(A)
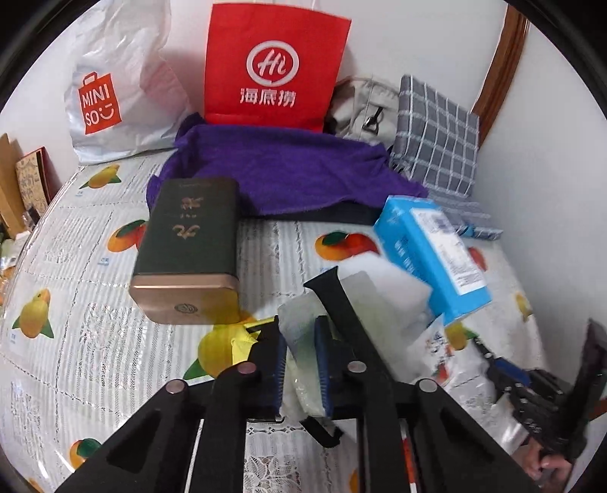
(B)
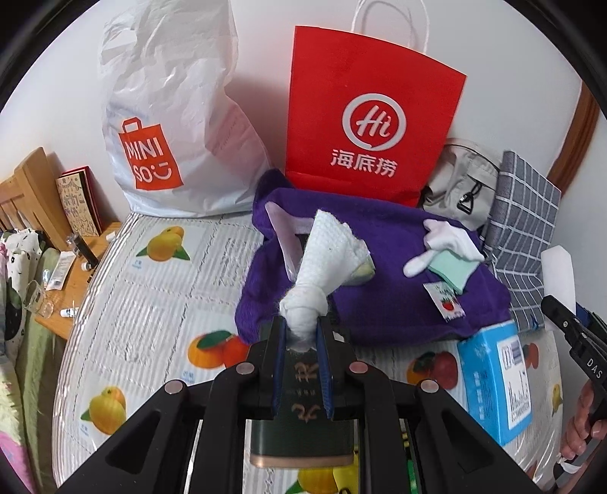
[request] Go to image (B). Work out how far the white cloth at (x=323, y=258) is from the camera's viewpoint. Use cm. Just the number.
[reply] 13.7
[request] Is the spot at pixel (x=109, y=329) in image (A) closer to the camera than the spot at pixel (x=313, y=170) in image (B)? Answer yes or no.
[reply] yes
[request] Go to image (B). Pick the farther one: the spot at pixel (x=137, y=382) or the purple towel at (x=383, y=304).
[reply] purple towel at (x=383, y=304)
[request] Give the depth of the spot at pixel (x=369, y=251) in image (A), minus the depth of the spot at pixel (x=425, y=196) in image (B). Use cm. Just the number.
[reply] -10.9
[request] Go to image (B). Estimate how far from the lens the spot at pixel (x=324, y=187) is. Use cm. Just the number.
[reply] 35.0
